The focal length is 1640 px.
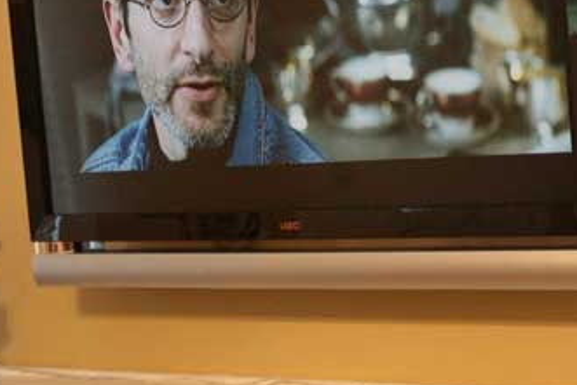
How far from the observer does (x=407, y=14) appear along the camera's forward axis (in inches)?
116

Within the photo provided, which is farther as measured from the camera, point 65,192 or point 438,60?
point 65,192

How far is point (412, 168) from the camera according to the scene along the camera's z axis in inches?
117

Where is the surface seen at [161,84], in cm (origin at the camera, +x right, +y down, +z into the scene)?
(-25, -22, 327)

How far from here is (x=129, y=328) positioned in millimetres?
3524

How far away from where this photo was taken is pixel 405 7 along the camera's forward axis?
295cm

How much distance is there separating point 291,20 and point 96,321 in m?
0.88

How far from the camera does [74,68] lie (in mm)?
3409

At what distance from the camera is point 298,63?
3083 millimetres

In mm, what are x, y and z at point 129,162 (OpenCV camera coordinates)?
(-321, -61, 3343)

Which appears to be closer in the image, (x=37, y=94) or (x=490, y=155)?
(x=490, y=155)

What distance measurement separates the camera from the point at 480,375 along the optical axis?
3.04 metres

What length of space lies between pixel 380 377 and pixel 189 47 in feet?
2.43

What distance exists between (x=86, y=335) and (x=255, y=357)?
46 cm

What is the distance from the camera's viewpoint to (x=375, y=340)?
317 cm

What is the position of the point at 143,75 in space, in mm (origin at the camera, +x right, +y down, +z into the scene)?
(-289, -234, 3293)

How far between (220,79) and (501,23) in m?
0.61

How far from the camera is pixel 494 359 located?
3.03m

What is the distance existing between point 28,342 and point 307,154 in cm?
94

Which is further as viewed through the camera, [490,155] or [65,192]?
[65,192]

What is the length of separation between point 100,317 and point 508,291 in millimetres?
993
